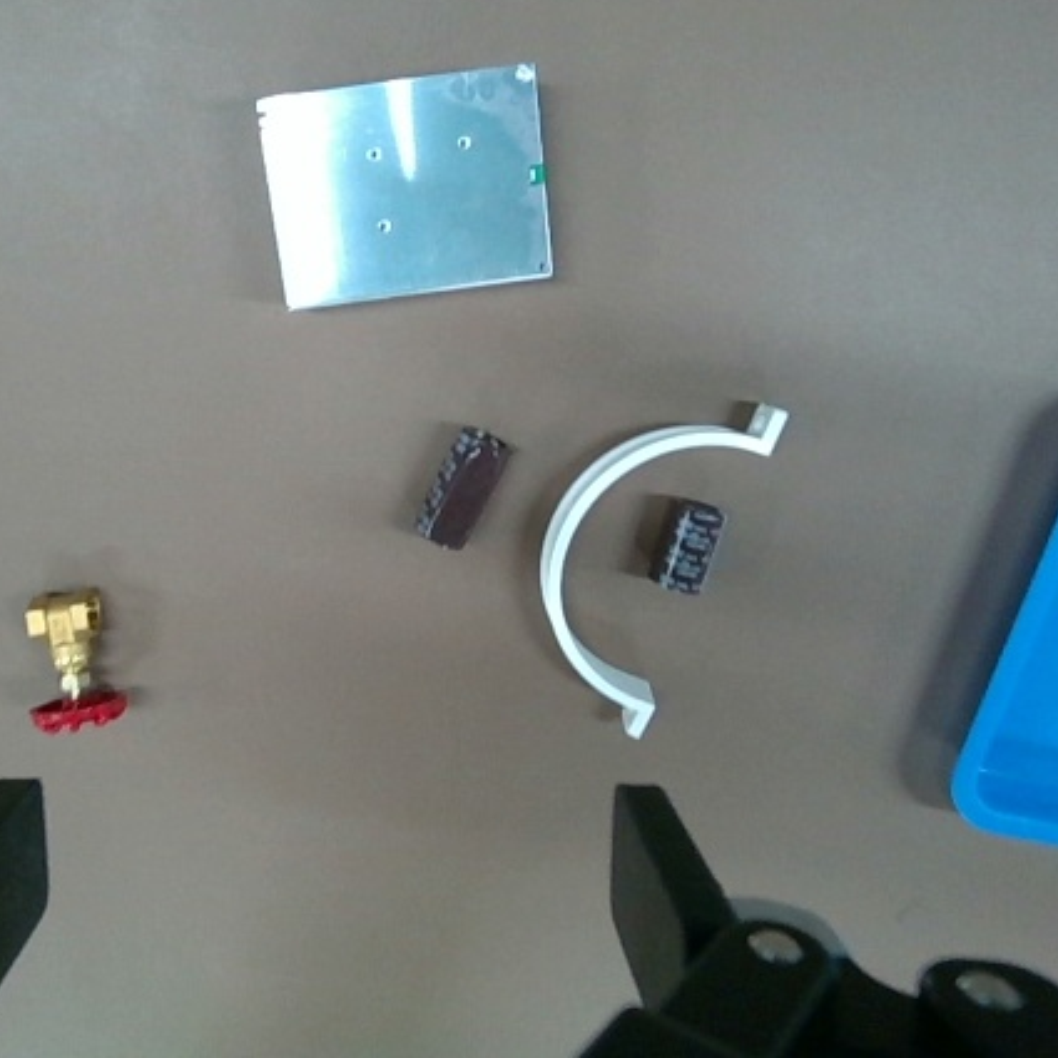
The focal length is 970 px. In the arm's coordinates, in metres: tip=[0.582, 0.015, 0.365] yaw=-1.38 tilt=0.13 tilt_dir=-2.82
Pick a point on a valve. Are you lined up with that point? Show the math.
Valve: pixel (70, 655)
Spot straight below the gripper: (358, 438)
Offset right in the picture ≈ -0.161 m
Offset up in the picture ≈ -0.116 m
Picture right, in the arm's axes = (cos(yaw), sin(yaw)) = (cos(-1.38), sin(-1.38)) = (0.190, -0.982)
Picture up, in the arm's axes = (-sin(yaw), cos(yaw)) = (0.982, 0.190)
Move = offset right × picture right + offset up × picture up = -0.161 × (0.190, -0.982) + (-0.116) × (0.982, 0.190) = (-0.145, 0.136) m
Target = tip + move = (0.582, 0.015) + (-0.145, 0.136) = (0.437, 0.151) m
Distance to move = √((-0.145)² + 0.136²) = 0.199 m
Lined up (within 0.02 m)? 0.199 ≥ 0.02, so no
